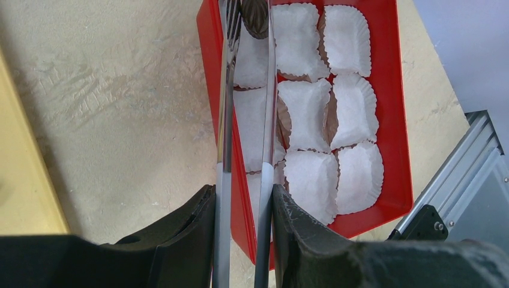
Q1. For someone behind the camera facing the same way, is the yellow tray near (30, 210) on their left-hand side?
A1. Yes

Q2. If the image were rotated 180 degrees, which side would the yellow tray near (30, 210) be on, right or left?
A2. Right

